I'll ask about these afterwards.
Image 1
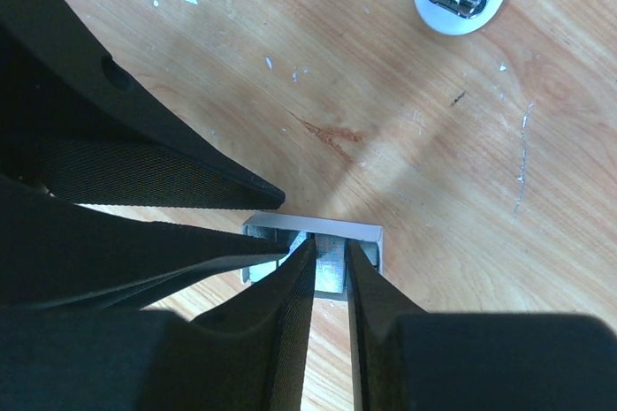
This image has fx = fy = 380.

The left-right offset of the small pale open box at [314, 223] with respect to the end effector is 0.6 centimeters to the left.
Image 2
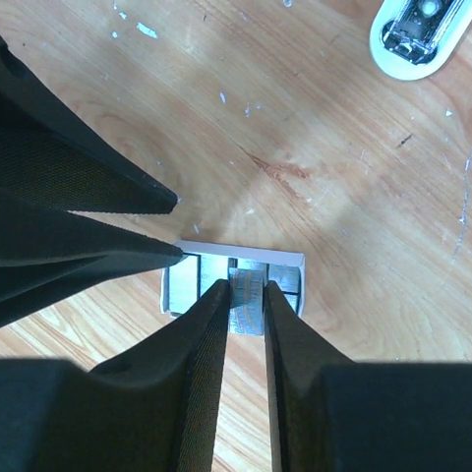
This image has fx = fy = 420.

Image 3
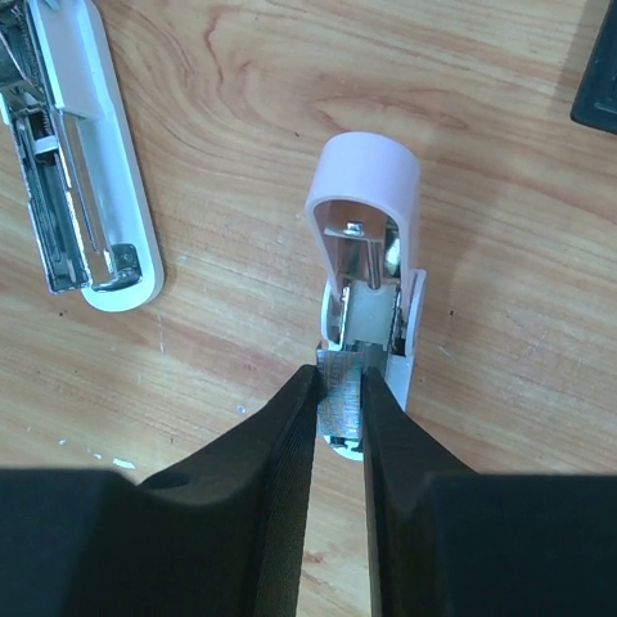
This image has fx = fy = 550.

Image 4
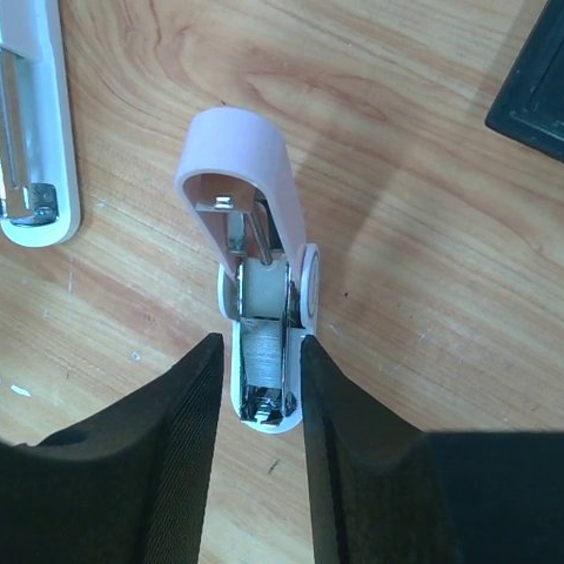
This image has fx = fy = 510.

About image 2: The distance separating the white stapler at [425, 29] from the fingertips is 10.4 centimeters.
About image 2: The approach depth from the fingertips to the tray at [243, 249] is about 2.6 centimeters.
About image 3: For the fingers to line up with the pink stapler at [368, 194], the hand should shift 0.7 centimeters to the right.
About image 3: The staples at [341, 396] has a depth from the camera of 14.6 centimeters.
